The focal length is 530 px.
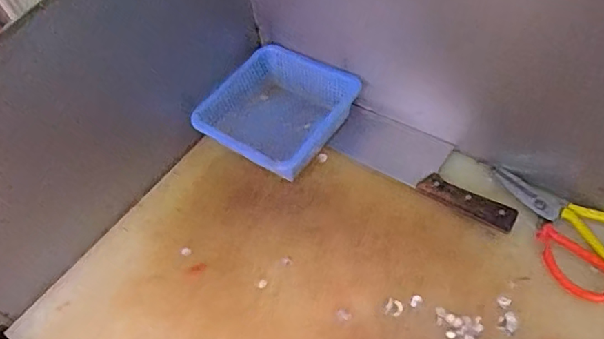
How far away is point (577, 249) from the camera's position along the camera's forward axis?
0.592 meters

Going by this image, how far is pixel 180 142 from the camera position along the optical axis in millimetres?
734

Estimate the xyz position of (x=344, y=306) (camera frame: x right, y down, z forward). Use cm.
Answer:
(4.8, 15.4, 59.8)

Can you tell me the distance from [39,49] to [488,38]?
0.478m

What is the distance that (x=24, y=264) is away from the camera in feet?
2.024

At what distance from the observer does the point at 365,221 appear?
653mm

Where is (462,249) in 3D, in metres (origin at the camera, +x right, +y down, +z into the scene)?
(0.186, 0.093, 0.614)

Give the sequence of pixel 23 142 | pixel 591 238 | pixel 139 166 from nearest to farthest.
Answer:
1. pixel 23 142
2. pixel 591 238
3. pixel 139 166

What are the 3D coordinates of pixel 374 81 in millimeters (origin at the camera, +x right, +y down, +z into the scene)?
(93, -114, 686)

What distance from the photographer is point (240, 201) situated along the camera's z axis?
2.260 feet

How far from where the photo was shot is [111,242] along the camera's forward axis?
0.680 metres

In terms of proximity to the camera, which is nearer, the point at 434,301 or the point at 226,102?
the point at 434,301

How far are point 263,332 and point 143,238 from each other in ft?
0.665

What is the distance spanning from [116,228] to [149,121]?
145 millimetres

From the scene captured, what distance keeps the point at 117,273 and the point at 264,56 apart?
34.4 centimetres

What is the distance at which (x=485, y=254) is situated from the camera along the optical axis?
60.6 centimetres

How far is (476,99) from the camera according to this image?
25.48 inches

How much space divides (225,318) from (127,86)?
293mm

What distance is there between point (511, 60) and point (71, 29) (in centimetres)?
47.9

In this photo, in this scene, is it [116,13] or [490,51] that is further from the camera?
[490,51]

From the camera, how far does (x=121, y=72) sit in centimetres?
60.1

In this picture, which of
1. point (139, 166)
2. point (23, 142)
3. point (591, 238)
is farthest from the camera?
point (139, 166)

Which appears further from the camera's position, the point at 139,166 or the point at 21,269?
the point at 139,166
